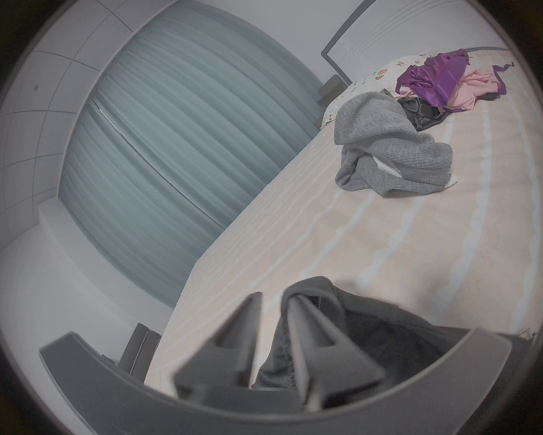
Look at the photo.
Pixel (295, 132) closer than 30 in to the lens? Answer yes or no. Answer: No.
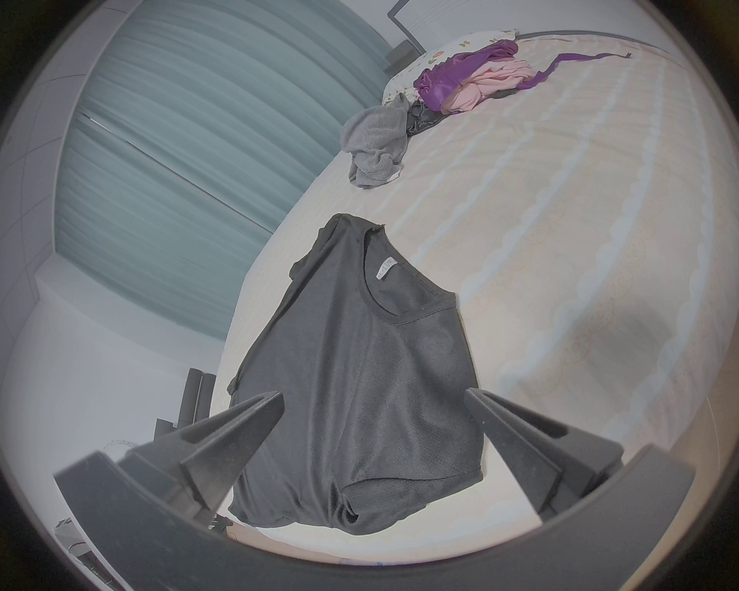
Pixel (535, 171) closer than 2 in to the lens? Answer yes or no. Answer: No.
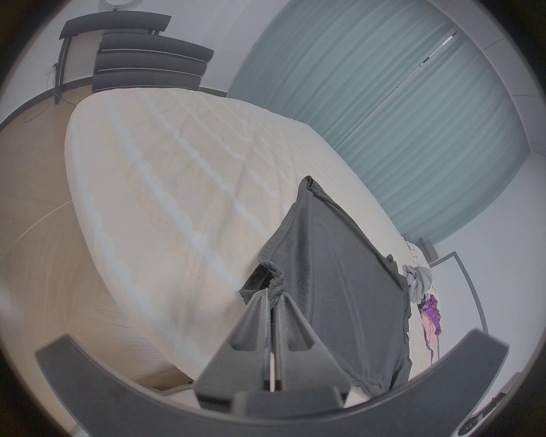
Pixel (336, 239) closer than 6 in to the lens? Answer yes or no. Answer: No.
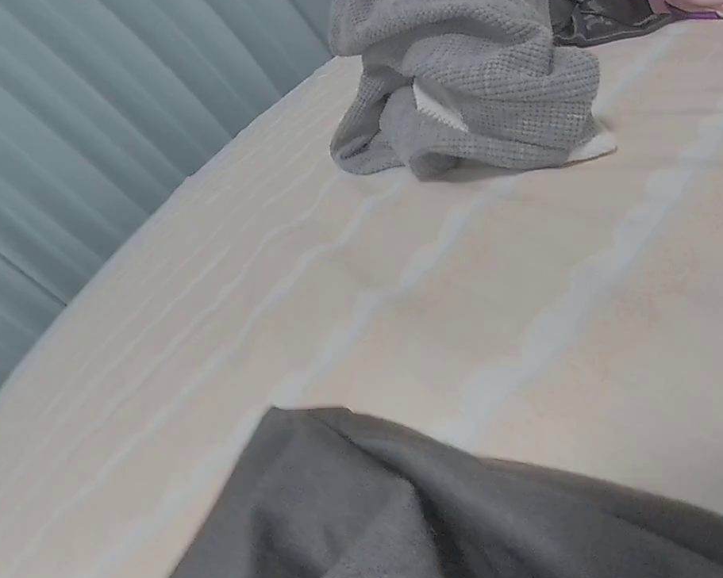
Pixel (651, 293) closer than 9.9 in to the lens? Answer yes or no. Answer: Yes.
